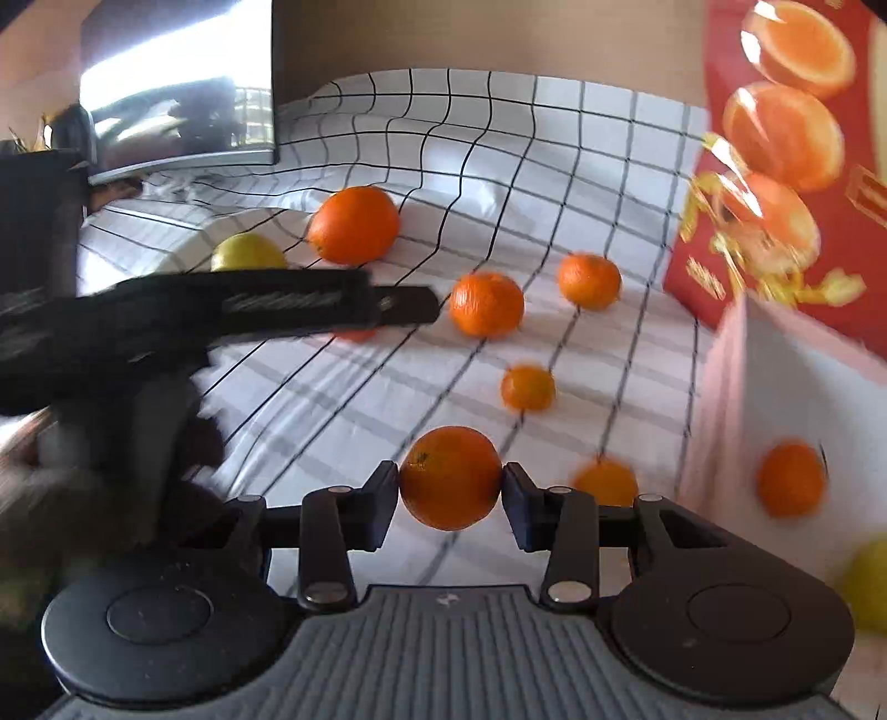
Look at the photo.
In a horizontally flipped copy of this photo, which side would the smaller orange located at (x=589, y=281) be on compared with the larger orange located at (x=450, y=473), left or right?
left
Of the two upright gridlines in a rule-of-thirds overlay, which one, right or left, is more distant from the smaller orange located at (x=589, y=281)?
left
Trimming the image from the top edge downward, which of the larger orange located at (x=450, y=473) or the smaller orange located at (x=589, y=281) stays visible longer?
the larger orange
In pixel coordinates with the origin at the top-left and y increasing downward, which has the smaller y value: the larger orange located at (x=450, y=473) or the smaller orange located at (x=589, y=281)?
the smaller orange
